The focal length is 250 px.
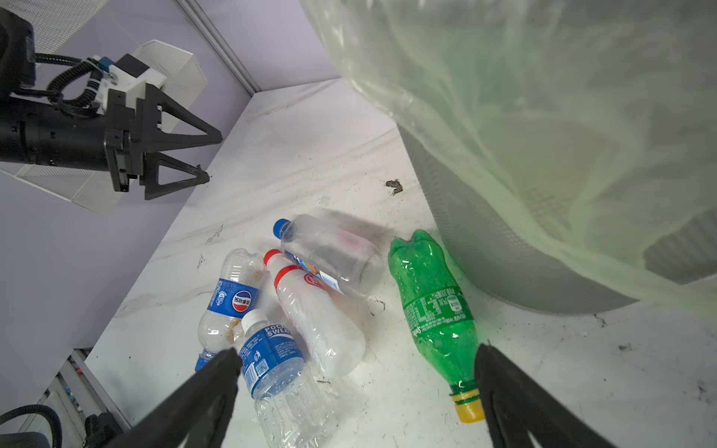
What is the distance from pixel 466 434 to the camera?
0.227m

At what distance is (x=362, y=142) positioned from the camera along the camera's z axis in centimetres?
46.2

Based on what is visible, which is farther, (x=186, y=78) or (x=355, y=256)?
(x=186, y=78)

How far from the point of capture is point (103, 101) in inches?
10.59

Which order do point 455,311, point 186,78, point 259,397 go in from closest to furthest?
point 455,311
point 259,397
point 186,78

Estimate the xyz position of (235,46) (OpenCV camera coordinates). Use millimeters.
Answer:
(-310, -420, 658)

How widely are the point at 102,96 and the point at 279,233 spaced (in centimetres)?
24.2

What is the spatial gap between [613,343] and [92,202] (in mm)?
688

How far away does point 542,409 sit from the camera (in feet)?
0.208

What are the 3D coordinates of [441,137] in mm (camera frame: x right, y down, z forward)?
(26, -23, 75)

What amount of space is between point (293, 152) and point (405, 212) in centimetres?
29.4

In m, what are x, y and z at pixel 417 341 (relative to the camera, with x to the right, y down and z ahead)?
(0.060, 0.107, 0.236)

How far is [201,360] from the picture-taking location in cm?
33.4

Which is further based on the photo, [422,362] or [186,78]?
[186,78]

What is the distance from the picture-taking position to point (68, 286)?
0.501 m

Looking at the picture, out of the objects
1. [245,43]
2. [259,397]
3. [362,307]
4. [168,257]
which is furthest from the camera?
[245,43]

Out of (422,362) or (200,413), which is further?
(422,362)

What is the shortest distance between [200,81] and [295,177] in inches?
11.34

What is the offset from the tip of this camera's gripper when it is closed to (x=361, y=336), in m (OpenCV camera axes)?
(0.008, 0.066, 0.172)

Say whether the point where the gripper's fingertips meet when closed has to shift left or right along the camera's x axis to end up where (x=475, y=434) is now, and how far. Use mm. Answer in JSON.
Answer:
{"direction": "right", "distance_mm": 109}

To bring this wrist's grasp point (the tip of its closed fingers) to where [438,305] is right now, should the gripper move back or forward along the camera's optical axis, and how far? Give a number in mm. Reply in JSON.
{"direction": "forward", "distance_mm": 133}

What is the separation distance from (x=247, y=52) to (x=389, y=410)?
78.4cm

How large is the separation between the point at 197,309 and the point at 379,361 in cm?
33.6

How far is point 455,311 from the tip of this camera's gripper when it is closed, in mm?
161

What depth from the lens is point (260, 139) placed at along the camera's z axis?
0.613 m

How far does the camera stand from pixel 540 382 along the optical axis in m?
0.223

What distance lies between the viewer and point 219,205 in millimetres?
552
